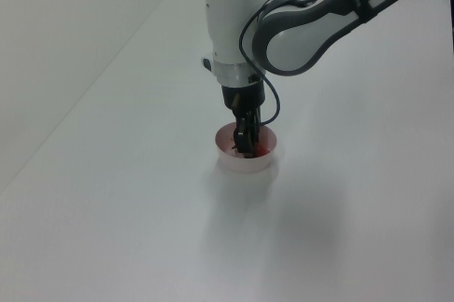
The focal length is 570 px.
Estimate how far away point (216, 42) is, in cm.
94.1
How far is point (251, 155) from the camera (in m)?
1.058
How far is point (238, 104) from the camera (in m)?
0.995
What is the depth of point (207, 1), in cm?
91.1
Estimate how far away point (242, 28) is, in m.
0.907
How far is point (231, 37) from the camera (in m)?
0.916
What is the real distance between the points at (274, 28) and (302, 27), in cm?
3.9
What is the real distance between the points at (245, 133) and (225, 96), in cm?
7.4
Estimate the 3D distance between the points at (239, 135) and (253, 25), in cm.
19.8
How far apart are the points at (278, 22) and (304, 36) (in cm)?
4.1
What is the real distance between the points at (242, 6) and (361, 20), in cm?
18.2
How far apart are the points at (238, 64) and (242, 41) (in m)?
0.042
